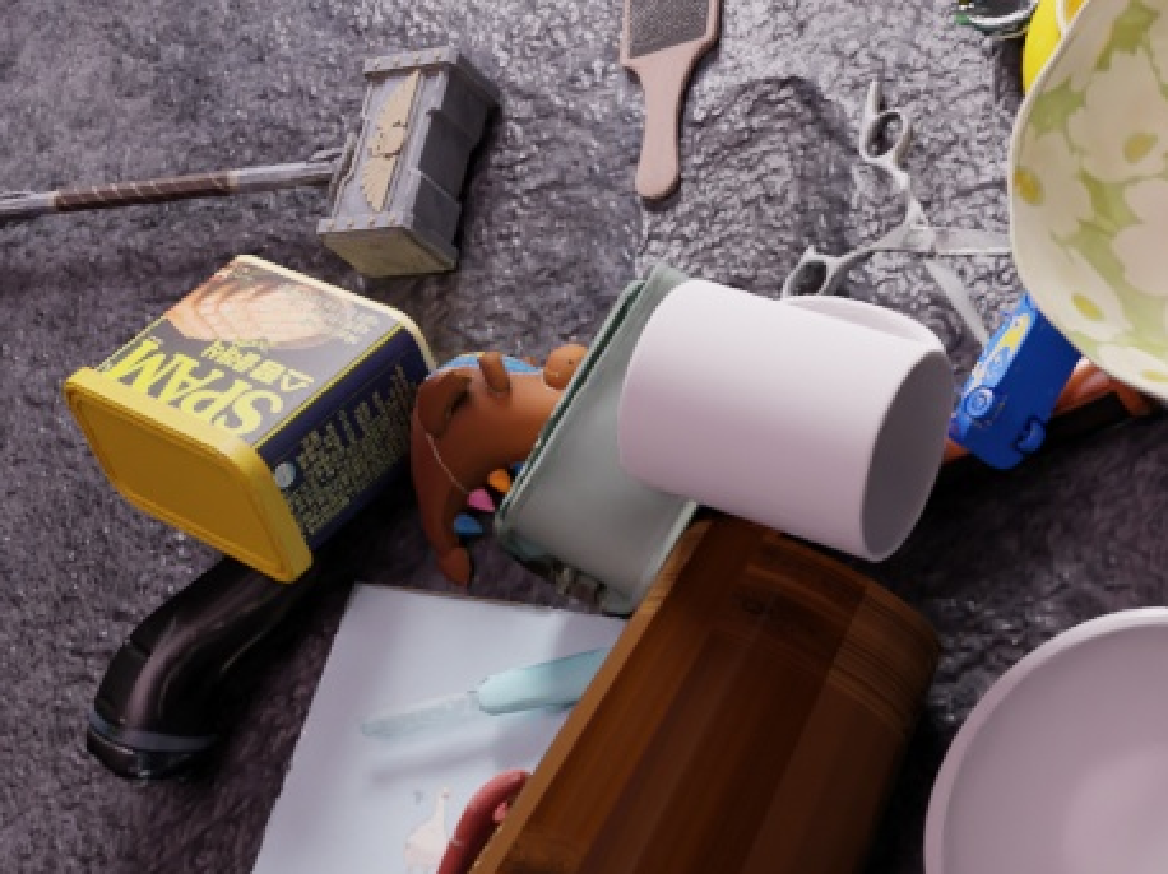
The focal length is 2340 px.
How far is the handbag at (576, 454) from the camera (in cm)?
89.5
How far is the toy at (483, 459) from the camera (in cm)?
97.1
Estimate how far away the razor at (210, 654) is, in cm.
101.1
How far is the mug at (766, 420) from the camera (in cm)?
80.4
